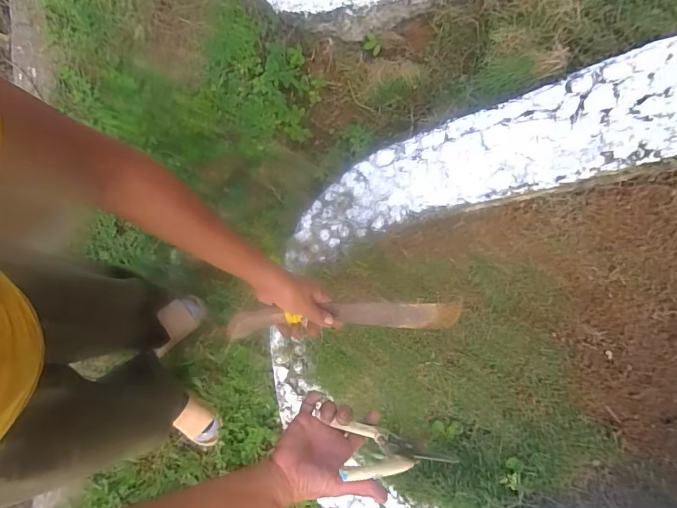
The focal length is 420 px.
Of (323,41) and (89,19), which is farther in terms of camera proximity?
(89,19)

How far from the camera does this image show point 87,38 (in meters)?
1.462

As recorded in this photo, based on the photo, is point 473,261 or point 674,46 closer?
point 674,46

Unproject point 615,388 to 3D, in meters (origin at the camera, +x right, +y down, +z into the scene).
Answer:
(0.433, 0.212, 0.713)

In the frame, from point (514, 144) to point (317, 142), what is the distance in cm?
55.5

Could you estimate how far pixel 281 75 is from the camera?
1.180 meters

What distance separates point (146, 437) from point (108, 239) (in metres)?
0.814

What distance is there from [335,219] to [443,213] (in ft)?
0.694

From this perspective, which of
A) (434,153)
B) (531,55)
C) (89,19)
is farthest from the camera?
(89,19)

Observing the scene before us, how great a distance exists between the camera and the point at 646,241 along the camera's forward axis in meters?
0.706

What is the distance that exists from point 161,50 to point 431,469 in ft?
5.120

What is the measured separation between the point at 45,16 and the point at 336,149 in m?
1.323

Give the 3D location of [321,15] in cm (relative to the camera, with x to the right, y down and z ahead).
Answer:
(-4.2, -53.7, 95.5)

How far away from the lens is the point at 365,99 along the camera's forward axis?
40.13 inches

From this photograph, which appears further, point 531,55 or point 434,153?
point 434,153

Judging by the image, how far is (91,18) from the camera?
4.867ft

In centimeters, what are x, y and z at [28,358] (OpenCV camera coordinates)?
(-35.3, 11.9, 45.4)

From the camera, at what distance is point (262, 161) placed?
123.2 cm

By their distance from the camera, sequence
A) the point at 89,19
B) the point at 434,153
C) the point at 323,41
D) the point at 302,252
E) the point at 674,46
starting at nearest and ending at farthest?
the point at 674,46 → the point at 434,153 → the point at 302,252 → the point at 323,41 → the point at 89,19

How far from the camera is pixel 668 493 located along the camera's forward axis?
64.0 centimetres

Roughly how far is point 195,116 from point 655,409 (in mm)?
1377

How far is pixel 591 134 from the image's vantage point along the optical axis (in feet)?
2.138

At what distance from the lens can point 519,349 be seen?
75.9cm
